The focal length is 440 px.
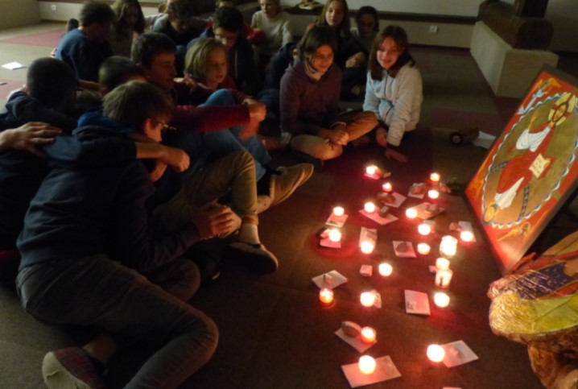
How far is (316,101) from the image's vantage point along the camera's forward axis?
10.9 feet

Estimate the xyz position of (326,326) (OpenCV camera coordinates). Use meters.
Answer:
(0.16, 0.55, 1.85)

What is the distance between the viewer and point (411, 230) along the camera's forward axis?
8.23 ft

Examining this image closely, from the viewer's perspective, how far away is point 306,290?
2.04 meters

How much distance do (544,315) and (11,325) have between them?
6.47 feet

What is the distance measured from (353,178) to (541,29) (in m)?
3.31

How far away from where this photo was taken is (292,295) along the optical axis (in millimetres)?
2014

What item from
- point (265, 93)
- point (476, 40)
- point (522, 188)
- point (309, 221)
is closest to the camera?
point (522, 188)

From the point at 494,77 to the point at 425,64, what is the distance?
53.5 inches

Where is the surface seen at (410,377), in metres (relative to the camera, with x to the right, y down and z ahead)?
(0.45, 0.67, 1.63)

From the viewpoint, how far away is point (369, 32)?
5.05 m

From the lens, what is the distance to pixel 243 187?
2340 millimetres

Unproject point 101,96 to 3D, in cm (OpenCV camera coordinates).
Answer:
(-98, -51, 230)

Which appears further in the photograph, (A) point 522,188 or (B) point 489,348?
(A) point 522,188

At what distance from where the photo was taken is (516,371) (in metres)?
1.66

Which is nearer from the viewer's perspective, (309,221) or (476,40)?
(309,221)

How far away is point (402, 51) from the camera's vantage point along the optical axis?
130 inches

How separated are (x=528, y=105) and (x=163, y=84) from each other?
2076 millimetres

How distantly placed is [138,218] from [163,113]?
1.43 feet

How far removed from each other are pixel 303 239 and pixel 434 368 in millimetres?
973

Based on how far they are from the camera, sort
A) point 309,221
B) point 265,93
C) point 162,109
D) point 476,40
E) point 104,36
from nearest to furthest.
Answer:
1. point 162,109
2. point 309,221
3. point 104,36
4. point 265,93
5. point 476,40

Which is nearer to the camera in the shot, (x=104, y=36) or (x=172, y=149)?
(x=172, y=149)

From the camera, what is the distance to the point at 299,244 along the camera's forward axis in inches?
93.4
